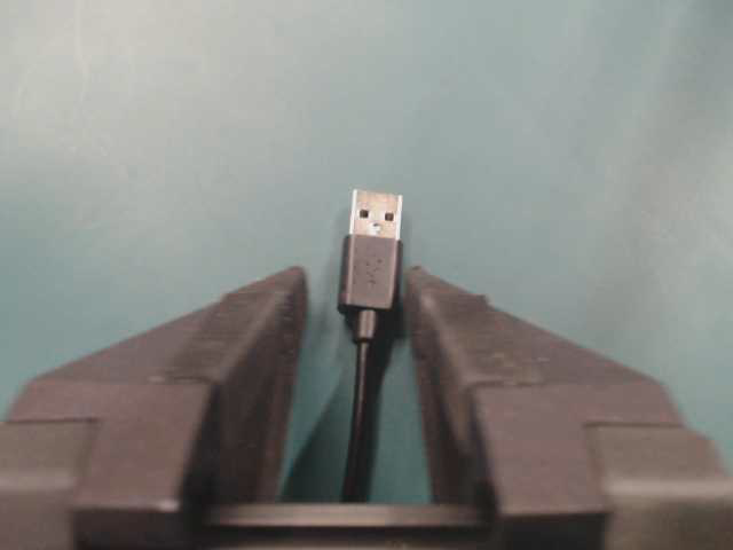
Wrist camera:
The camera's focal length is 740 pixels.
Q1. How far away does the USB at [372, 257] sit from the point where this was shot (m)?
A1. 0.158 m.

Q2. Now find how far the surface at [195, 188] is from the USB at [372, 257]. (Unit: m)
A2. 0.039 m.

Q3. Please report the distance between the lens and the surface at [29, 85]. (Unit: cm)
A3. 14.7 cm.

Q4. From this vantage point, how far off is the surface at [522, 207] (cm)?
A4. 15.0 cm.

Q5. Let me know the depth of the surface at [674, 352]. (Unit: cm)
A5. 14.8 cm.

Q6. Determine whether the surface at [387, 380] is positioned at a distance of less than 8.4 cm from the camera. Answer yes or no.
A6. No.

